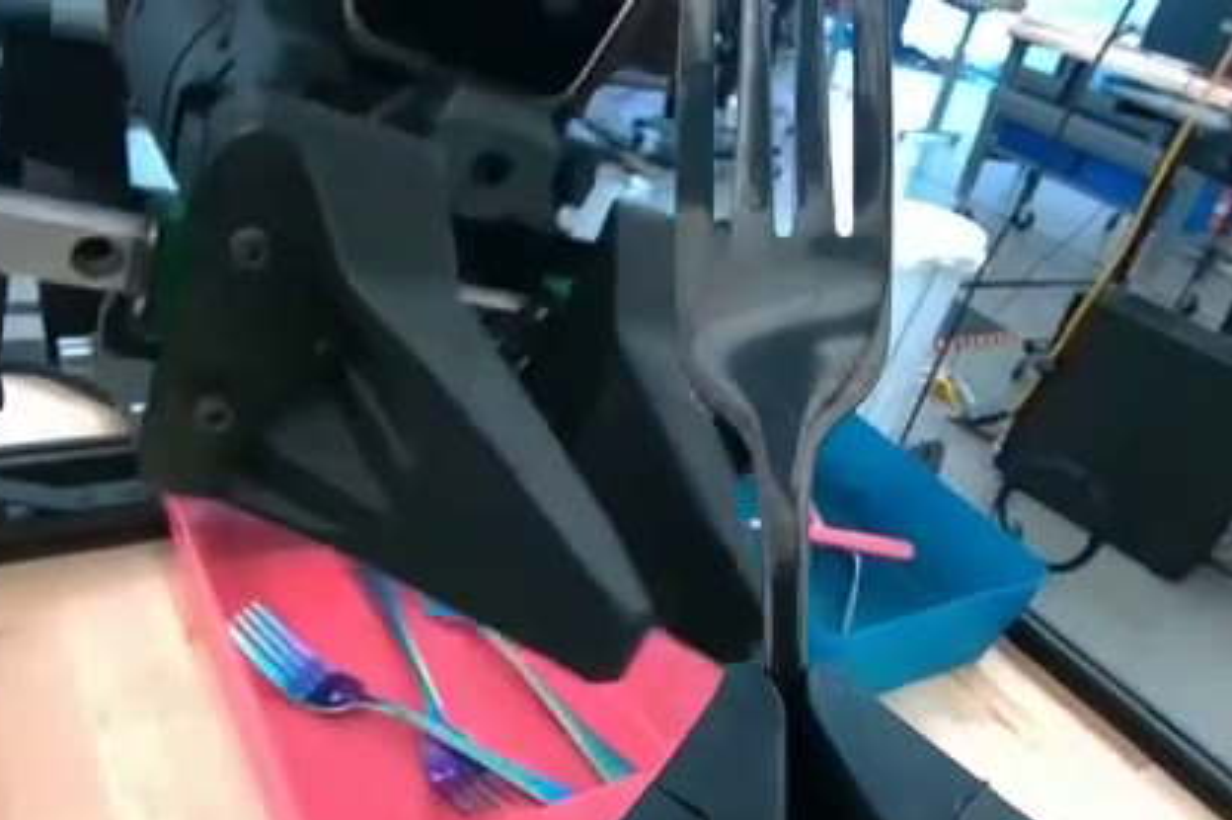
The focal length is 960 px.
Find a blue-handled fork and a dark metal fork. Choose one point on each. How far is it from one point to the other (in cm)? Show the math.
Blue-handled fork: at (288, 664), depth ≈ 42.7 cm
Dark metal fork: at (783, 294), depth ≈ 10.4 cm
Offset across the image ≈ 21.2 cm
Depth offset = 42.7 − 10.4 = 32.3 cm
Total distance = √(offset across the image² + depth offset²) = √(21.2² + 32.3²) = 38.6 cm
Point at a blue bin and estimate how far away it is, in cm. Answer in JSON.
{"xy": [946, 634], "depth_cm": 52.3}
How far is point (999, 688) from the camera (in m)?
0.563
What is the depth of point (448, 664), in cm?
46.6
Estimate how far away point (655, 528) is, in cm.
13.3
